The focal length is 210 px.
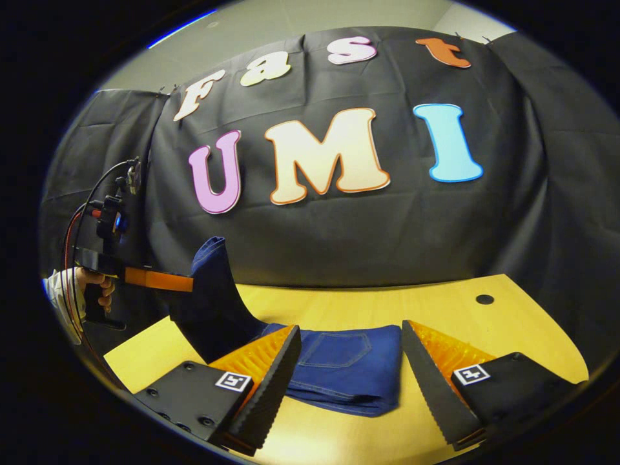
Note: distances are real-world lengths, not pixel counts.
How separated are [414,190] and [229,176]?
607mm

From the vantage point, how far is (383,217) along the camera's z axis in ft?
1.80

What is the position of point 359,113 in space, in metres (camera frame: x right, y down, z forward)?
(0.132, -0.421, 0.526)

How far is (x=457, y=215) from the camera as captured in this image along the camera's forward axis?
0.47m

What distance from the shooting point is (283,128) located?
0.61 meters

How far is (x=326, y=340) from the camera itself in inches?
14.31

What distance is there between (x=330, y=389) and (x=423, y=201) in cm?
54.4

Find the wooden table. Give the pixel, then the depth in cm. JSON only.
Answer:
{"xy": [451, 303], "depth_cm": 42.0}

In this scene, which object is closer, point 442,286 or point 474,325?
point 474,325

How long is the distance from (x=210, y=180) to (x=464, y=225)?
34.79 inches

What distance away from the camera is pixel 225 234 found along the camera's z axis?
2.440 ft

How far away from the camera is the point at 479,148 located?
400mm

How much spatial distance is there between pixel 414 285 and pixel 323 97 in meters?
0.77

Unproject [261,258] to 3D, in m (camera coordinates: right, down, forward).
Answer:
(-0.179, 0.105, 0.727)

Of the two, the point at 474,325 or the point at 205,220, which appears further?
the point at 205,220

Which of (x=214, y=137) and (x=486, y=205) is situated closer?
(x=486, y=205)

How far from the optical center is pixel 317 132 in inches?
22.70

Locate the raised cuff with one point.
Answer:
(212, 290)

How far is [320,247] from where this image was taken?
2.097 feet
